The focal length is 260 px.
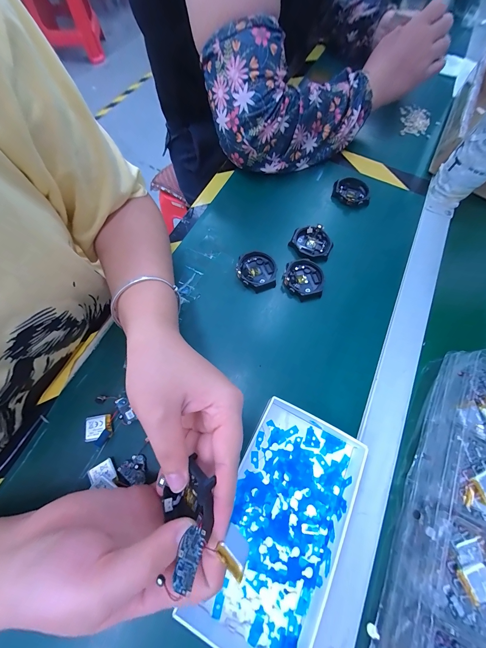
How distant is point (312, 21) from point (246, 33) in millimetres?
540

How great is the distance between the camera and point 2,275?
6.79 inches

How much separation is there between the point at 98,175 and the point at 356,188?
0.35 meters

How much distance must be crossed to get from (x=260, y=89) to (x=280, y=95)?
0.095 feet

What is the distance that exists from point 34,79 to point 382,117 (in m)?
0.54

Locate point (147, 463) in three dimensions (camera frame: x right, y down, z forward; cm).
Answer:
(-9.0, 13.1, 24.1)

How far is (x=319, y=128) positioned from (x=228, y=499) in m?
0.47

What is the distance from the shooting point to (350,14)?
0.54 meters

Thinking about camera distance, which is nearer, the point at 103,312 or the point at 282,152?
the point at 103,312

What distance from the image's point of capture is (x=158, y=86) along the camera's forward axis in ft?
1.74

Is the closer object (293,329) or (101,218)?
(101,218)

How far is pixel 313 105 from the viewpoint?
0.36m

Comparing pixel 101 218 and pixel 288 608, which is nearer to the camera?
pixel 288 608

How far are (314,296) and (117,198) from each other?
0.24 meters

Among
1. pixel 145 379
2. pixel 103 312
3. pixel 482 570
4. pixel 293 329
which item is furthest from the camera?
pixel 293 329

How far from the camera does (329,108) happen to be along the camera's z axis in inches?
14.55

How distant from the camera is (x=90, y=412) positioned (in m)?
0.26

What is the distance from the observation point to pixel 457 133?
38.6 cm

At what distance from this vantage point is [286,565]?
0.708 ft

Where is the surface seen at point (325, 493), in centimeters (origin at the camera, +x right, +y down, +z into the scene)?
(7.7, 15.7, 23.9)

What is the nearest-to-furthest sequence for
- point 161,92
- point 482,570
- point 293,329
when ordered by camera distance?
1. point 482,570
2. point 293,329
3. point 161,92

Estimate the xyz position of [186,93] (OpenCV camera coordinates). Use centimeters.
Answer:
(-10.5, -43.0, 48.1)

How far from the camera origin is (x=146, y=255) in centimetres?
27.1
